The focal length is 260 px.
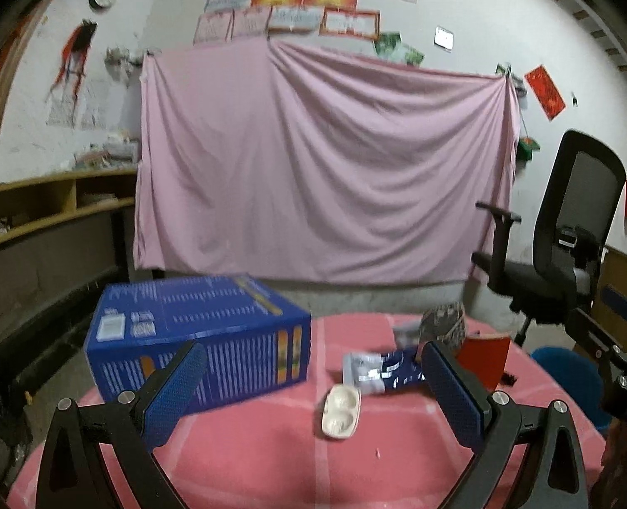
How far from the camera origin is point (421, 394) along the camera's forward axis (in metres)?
0.208

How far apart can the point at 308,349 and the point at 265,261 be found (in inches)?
37.47

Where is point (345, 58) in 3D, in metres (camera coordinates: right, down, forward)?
(0.147, -0.886, 0.898)

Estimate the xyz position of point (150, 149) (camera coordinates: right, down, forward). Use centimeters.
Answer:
(-73.9, -49.3, 92.3)

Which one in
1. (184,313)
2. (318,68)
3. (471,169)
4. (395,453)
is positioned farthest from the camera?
(471,169)

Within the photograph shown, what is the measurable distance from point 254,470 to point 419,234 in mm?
1142

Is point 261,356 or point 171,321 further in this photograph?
point 261,356

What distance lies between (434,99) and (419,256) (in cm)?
76.2

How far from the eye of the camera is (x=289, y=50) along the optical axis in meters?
0.887

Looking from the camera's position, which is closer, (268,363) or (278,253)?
(268,363)

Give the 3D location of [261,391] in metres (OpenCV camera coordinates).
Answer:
(-0.045, 0.115, 0.192)

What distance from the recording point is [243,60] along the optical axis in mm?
894

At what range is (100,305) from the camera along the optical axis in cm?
16.4

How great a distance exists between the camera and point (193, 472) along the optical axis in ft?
0.351

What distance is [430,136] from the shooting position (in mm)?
981

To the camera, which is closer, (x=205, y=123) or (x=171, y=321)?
(x=171, y=321)

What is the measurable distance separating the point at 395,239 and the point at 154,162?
3.795 ft

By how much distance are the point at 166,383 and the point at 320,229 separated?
3.465 ft

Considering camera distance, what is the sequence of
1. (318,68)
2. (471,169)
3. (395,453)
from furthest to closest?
(471,169) → (318,68) → (395,453)

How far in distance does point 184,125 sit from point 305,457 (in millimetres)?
1236

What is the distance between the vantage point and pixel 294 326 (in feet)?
0.670

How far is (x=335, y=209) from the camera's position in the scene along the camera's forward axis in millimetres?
1088

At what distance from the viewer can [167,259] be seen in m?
1.081
